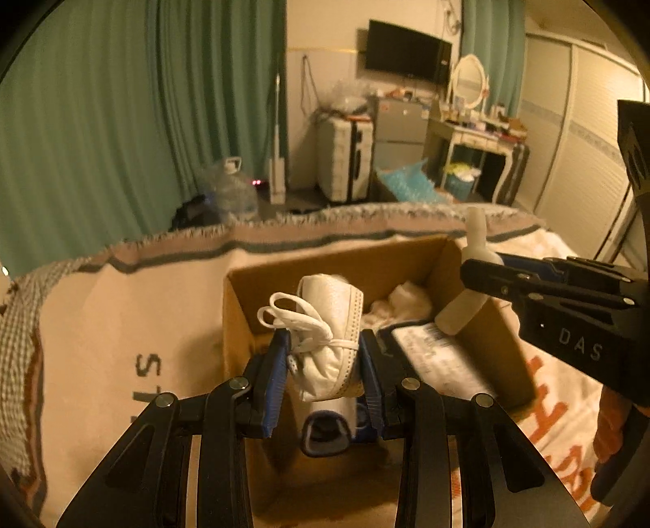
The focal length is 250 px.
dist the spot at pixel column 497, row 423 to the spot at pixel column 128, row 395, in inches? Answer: 13.2 in
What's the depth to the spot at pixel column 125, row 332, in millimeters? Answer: 255 mm
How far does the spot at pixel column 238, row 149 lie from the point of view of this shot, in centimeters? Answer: 168.7 cm
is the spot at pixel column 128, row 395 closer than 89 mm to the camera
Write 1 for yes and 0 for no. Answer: 0
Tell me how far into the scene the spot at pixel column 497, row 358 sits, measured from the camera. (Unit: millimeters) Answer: 171 mm
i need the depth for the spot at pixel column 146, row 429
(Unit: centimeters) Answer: 4.7 cm
